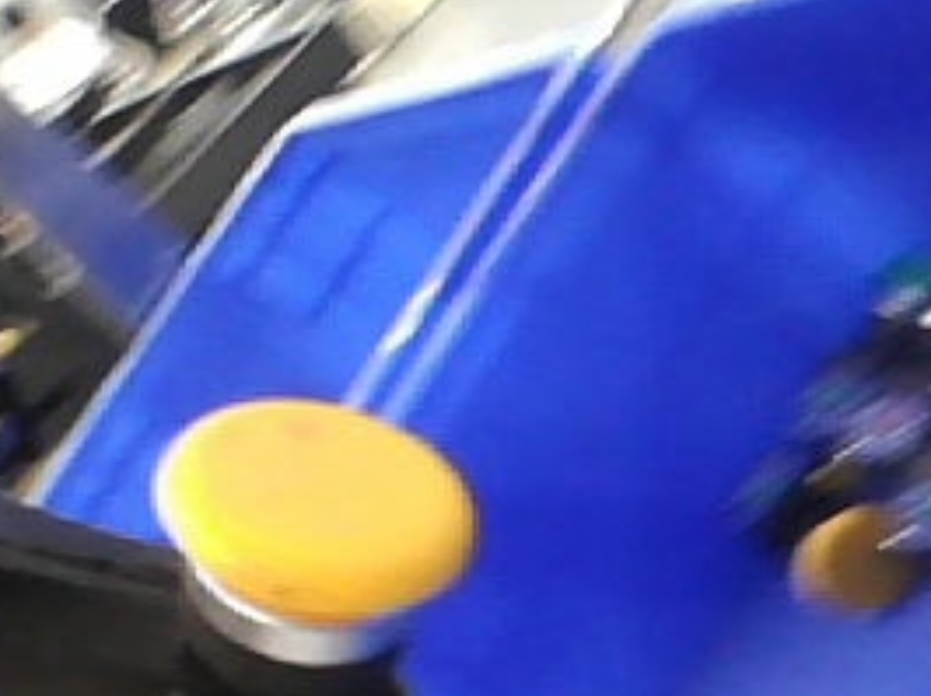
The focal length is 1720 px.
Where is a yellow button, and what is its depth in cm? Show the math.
Position in the image: (320, 512)
Edges: (167, 458), (459, 567)
Apparent size = √((459 − 167)² + (567 − 458)²) = 312 px
Actual size ≈ 3.8 cm
Distance = focal length × actual size / apparent size = 1720 × 3.8 / 312 = 20.9 cm
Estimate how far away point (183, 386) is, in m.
1.064
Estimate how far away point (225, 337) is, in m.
1.068
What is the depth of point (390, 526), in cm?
20.3
